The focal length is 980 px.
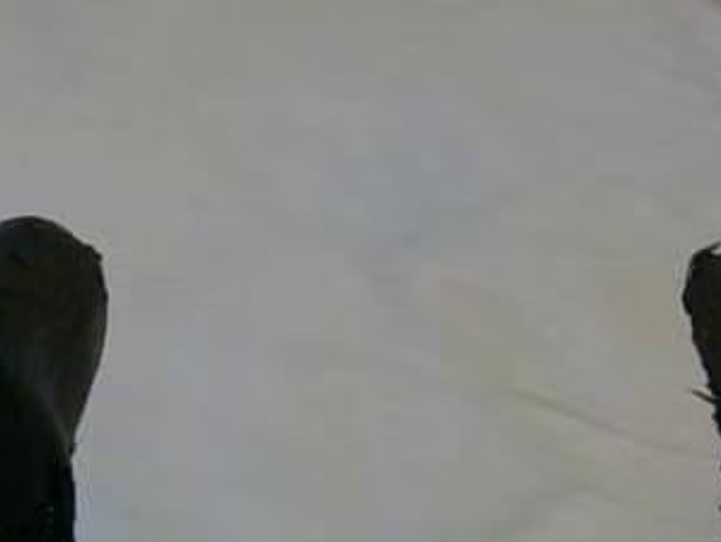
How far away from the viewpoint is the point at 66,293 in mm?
94

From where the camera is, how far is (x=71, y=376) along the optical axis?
0.09 metres

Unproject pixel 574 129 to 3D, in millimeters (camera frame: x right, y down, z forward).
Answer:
(83, -55, 386)

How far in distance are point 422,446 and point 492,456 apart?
2.0 centimetres

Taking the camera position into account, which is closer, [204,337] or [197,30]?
[204,337]

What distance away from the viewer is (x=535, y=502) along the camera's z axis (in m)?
0.28

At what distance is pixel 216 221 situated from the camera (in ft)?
1.08

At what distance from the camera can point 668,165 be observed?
0.38 metres

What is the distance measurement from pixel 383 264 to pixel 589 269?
0.229ft

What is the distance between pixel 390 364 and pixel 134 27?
19.2 cm

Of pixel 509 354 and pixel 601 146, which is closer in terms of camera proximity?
pixel 509 354

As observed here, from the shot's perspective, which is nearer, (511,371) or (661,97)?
(511,371)

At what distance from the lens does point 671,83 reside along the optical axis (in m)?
0.41

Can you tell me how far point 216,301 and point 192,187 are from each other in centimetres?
5.2

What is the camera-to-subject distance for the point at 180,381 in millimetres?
287

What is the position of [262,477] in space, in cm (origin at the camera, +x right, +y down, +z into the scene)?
(-2.7, 5.6, 27.1)

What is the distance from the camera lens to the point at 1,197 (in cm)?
32.5

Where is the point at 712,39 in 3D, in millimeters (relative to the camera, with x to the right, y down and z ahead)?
(156, -103, 437)

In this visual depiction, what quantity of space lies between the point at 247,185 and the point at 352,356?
0.263 feet

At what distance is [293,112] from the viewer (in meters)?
0.37
